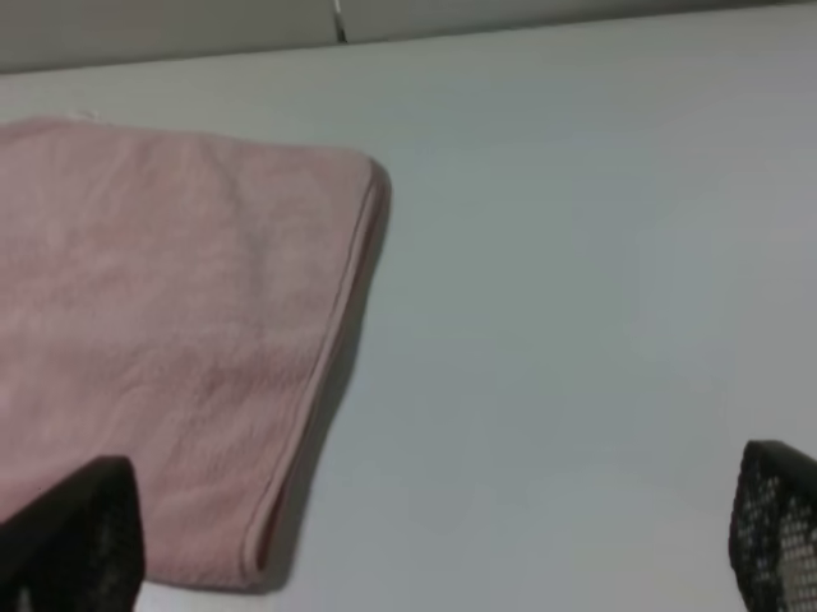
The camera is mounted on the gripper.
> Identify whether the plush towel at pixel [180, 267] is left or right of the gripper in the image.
left
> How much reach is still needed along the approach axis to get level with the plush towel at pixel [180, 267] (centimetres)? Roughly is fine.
37
